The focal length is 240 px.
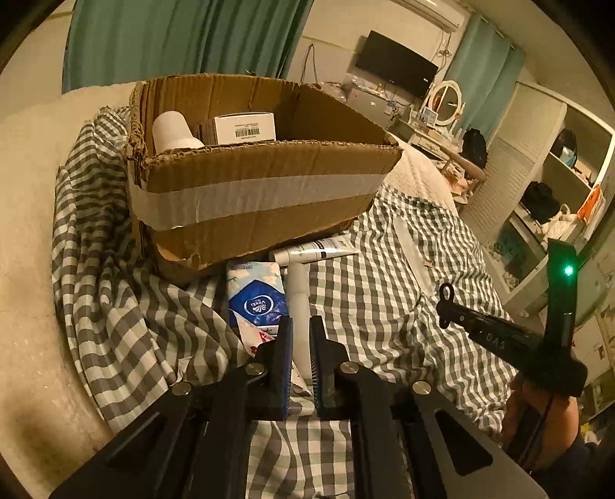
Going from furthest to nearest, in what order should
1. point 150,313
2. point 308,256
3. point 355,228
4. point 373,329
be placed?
point 355,228 → point 308,256 → point 373,329 → point 150,313

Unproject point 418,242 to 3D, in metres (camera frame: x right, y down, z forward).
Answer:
(0.215, -0.037, 0.388)

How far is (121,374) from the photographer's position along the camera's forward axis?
119 millimetres

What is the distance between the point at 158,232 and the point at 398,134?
7.590 feet

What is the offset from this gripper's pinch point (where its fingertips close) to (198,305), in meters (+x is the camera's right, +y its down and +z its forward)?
(-0.075, -0.003, 0.034)

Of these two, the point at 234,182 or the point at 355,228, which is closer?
the point at 234,182

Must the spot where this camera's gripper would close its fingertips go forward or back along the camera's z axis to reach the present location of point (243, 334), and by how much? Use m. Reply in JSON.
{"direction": "forward", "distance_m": 0.050}

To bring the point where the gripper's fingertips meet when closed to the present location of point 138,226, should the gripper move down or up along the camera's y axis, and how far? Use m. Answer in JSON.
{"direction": "up", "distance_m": 0.060}

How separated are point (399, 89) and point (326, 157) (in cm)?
236.5

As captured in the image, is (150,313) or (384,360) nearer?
(150,313)

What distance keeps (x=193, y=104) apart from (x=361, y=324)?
36.1cm

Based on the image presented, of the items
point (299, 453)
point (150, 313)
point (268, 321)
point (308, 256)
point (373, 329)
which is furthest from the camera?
point (308, 256)

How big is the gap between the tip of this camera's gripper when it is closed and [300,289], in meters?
0.10

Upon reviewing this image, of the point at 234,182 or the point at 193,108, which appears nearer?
the point at 234,182

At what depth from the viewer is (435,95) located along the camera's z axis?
1571 millimetres

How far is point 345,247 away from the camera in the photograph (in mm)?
299

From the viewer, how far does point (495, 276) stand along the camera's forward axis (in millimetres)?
1683

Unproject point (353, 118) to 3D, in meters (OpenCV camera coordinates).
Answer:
(0.075, -0.198, 0.275)

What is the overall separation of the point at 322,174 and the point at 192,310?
0.15 meters

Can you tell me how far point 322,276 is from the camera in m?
0.27

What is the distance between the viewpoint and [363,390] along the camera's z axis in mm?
63

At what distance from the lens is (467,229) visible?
42.9 centimetres

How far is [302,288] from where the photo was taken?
0.779ft

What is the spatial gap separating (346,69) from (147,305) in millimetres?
2369

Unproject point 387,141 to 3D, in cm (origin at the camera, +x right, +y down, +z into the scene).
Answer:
(10.8, -14.8, 24.7)

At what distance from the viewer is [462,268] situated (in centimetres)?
36.2

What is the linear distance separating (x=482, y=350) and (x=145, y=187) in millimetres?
394
